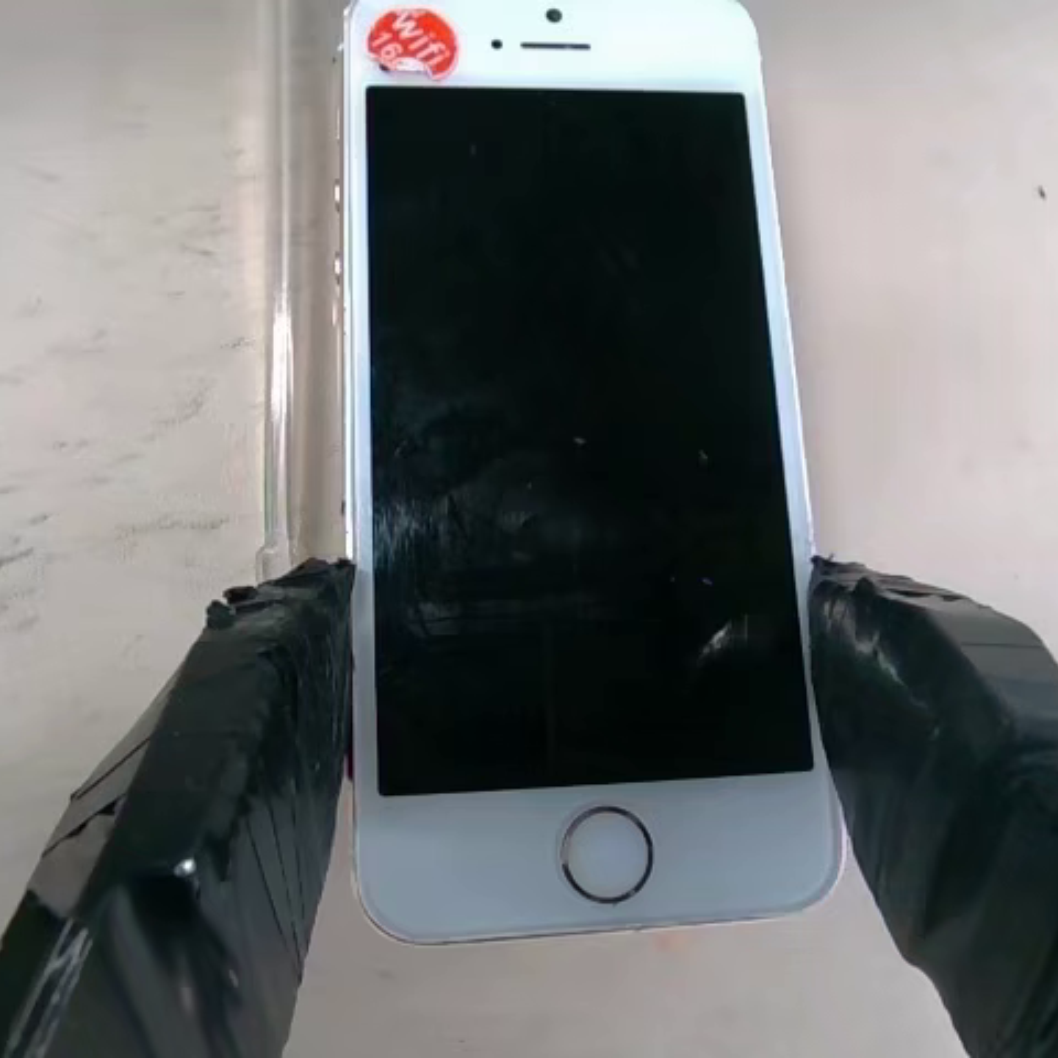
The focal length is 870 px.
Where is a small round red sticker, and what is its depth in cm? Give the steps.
Position in the image: (406, 38)
Opposite edges: (369, 33), (456, 48)
Size in the image = √((456 − 369)² + (48 − 33)²) = 88 px
Real size ≈ 1.1 cm
Depth = focal length × real size / size in the image = 870 × 1.1 / 88 = 10.9 cm
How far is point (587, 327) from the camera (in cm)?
10.5
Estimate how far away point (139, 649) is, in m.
0.105
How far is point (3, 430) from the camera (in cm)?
10.7
